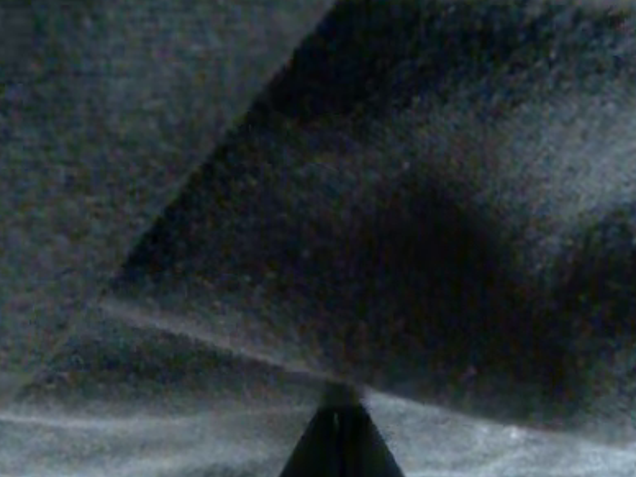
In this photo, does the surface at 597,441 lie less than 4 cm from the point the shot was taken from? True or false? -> False
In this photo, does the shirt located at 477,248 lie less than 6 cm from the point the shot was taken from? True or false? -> False
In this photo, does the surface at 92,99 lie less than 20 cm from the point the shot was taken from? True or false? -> True
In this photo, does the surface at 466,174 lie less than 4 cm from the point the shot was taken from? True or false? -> False
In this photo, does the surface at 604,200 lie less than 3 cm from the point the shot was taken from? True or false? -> False
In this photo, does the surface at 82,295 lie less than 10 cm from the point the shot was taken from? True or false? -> True
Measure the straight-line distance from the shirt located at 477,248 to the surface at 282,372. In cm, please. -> 3.9 cm
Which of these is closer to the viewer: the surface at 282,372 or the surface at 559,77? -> The surface at 559,77
